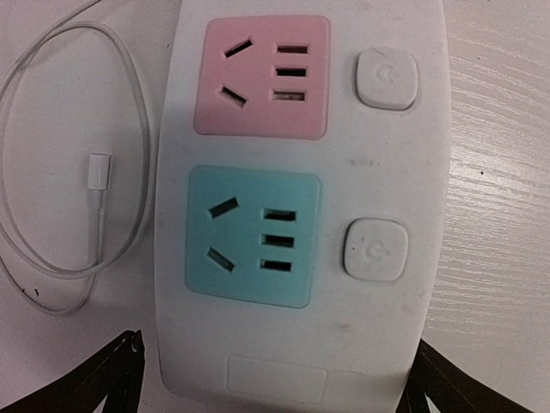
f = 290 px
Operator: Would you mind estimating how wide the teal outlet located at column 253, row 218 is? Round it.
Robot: 3 cm.
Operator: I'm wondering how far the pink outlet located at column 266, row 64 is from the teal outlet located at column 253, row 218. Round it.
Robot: 4 cm.
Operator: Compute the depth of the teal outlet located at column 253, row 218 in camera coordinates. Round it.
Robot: 7 cm.
